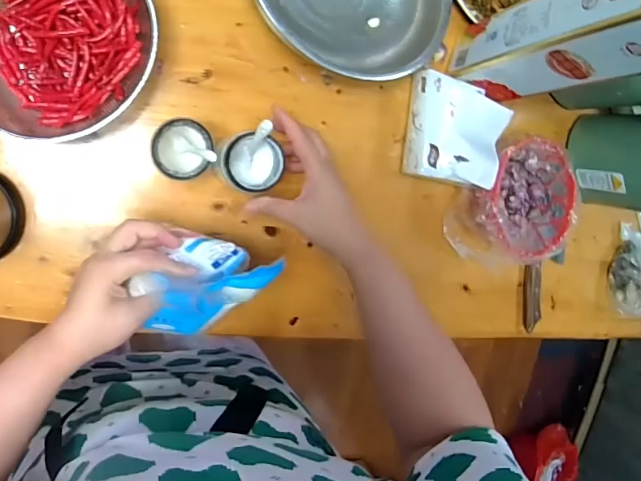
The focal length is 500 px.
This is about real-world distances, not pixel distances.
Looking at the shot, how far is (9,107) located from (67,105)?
0.07 meters

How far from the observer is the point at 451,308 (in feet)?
2.29

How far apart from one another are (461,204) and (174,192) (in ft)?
1.23

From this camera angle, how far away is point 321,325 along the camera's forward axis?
637 mm

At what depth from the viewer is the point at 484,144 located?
57.7cm

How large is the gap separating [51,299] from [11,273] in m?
0.06

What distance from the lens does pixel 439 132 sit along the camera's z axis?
0.59 m

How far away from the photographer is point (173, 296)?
41.0 centimetres

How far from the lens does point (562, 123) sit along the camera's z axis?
71.2 cm

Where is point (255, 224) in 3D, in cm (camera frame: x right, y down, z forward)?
(-7.7, -1.9, 58.9)

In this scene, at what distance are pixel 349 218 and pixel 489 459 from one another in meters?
0.27

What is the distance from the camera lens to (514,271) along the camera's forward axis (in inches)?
28.30

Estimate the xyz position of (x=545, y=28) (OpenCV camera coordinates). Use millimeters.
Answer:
(244, -206, 446)

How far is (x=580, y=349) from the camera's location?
6.222 feet

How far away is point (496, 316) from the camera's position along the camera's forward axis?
734 mm

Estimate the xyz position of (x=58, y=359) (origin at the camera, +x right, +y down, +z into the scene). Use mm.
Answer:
(-216, 103, 373)

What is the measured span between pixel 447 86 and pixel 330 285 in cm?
28.5
